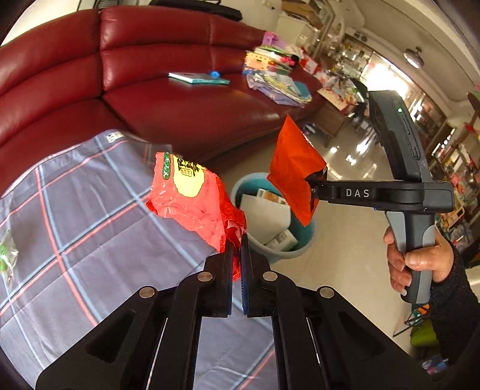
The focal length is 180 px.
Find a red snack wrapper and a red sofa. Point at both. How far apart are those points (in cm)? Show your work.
Red snack wrapper: at (192, 201), depth ≈ 14.2 cm
Red sofa: at (180, 114), depth ≈ 58.6 cm
Offset across the image ≈ 32.9 cm
Depth offset = 58.6 - 14.2 = 44.4 cm
Total distance = √(offset across the image² + depth offset²) = √(32.9² + 44.4²) = 55.3 cm
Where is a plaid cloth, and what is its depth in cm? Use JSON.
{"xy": [90, 225], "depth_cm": 22.1}
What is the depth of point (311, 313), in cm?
6.2
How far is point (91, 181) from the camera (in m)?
0.266
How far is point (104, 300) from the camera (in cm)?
16.8
